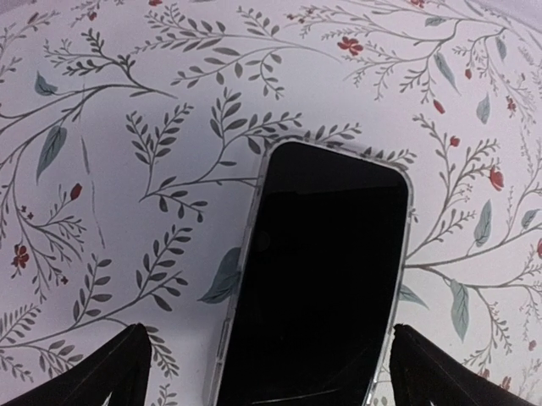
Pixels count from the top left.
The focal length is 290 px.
Camera distance of the point at column 406, row 348? Use centimeters. No need to be exact. 8 cm.
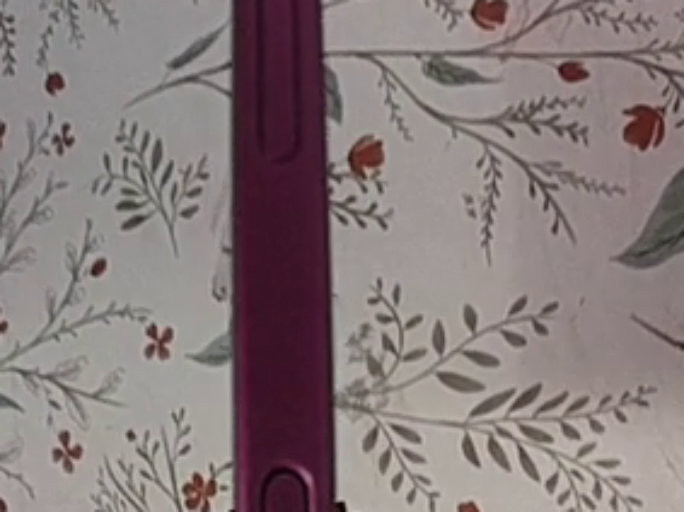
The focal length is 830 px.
Camera distance of the point at column 281, row 201? Use centimeters. No need to be exact. 6 cm.
